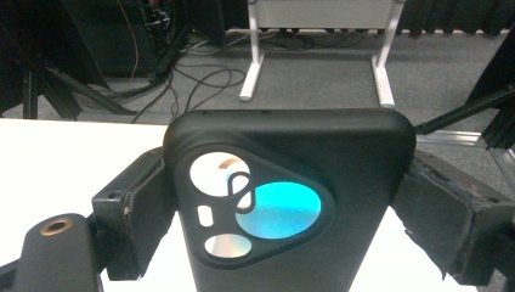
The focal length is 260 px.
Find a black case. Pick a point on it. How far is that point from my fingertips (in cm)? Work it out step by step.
Where the fingertips would meet: at (277, 161), depth ≈ 11.2 cm
Black case: at (292, 196), depth ≈ 8.6 cm
Ahead = object depth − fingertip depth = 8.6 − 11.2 = -2.6 cm
Right of the fingertips ≈ 0.3 cm
Down from the fingertips ≈ 1.0 cm
Distance = √(ahead² + right² + down²) = √((-2.6)² + 0.3² + 1.0²) = 2.8 cm
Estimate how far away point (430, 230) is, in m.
0.074
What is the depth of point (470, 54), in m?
1.650
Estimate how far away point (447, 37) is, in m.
1.806
